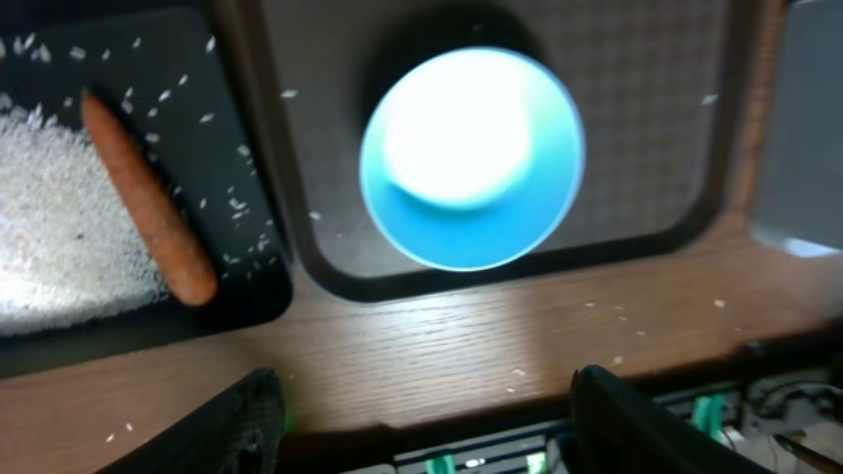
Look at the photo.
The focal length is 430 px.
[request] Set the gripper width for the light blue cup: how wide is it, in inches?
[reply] ~4.7 inches.
